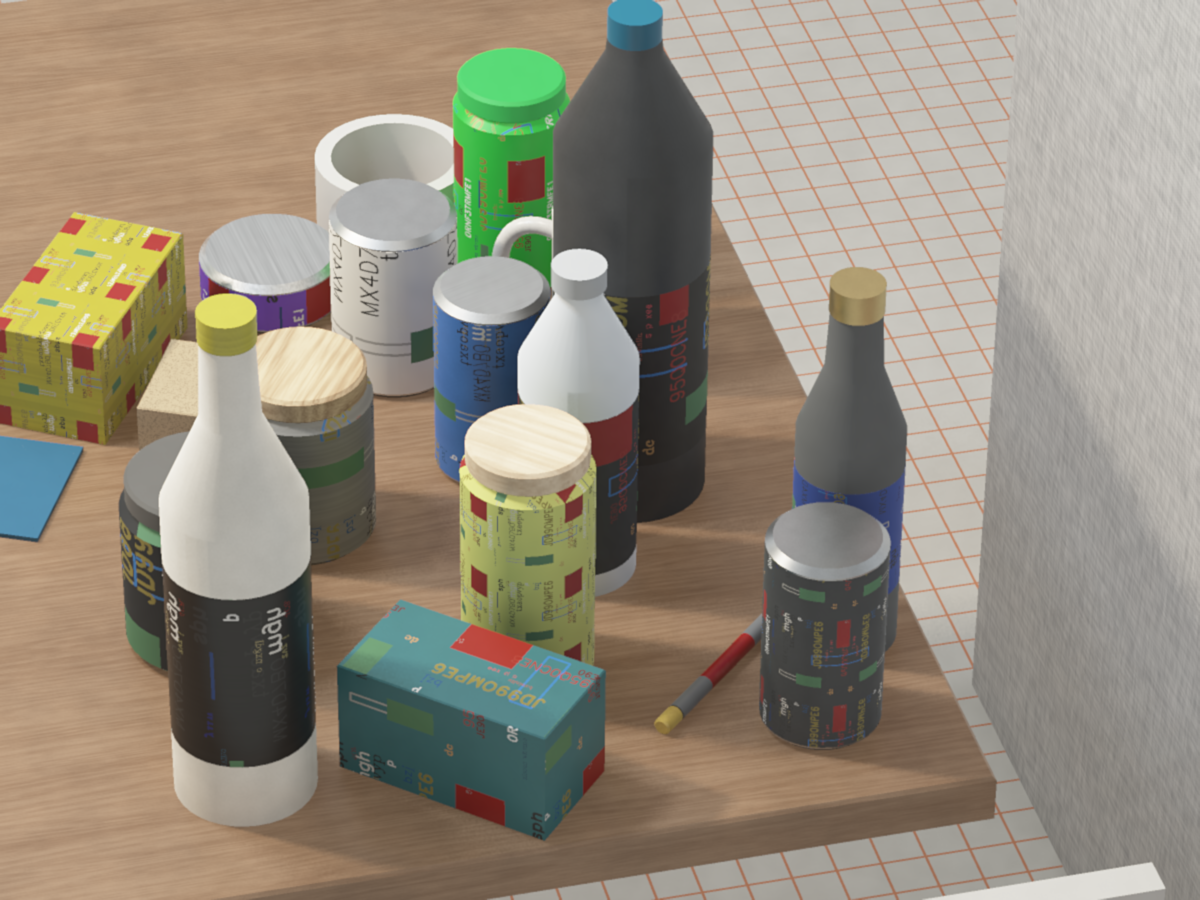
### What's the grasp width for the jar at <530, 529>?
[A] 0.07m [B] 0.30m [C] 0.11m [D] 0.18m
A

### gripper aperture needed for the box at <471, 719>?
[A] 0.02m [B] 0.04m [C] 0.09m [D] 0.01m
C

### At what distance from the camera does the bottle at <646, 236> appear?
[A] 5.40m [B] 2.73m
B

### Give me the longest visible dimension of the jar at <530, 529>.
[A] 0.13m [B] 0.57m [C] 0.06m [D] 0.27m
A

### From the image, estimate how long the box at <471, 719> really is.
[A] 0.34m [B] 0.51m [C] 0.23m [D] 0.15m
D

